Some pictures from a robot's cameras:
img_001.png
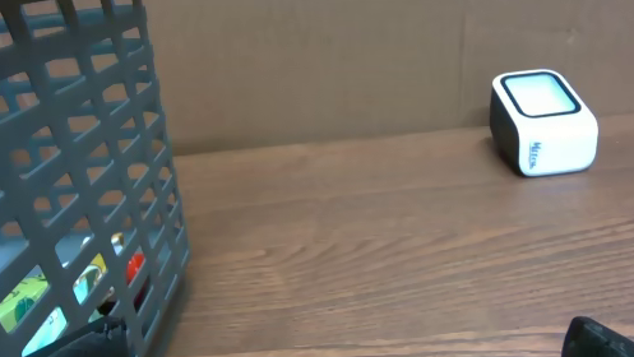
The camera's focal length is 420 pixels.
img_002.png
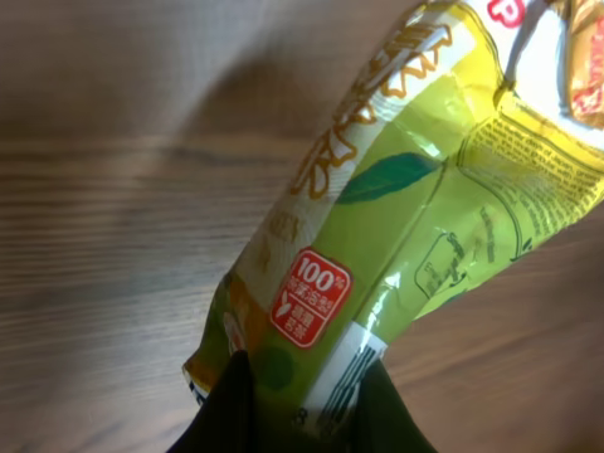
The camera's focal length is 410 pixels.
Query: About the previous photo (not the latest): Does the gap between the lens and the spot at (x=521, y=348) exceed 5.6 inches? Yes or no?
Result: yes
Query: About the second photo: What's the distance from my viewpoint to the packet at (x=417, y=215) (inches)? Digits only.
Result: 2.6
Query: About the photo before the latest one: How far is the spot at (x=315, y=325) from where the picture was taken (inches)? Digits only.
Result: 12.4
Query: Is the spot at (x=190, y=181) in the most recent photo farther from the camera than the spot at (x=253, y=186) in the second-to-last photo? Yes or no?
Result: no
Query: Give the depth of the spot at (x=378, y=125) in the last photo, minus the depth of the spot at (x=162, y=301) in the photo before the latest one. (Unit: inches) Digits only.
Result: -8.9
